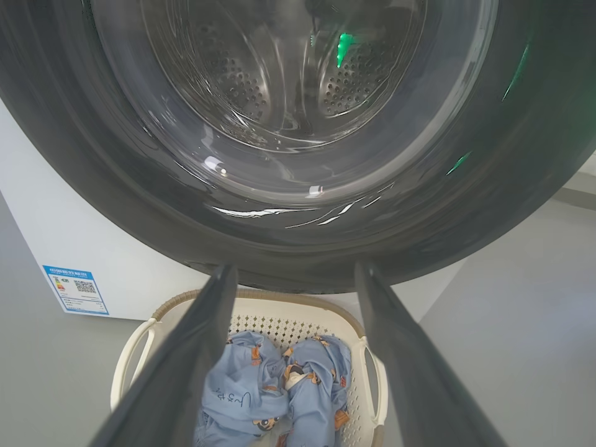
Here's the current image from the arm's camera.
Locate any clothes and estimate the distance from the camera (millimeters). (274, 385), 411 mm
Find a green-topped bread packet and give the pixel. Not found.
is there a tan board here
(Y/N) N.
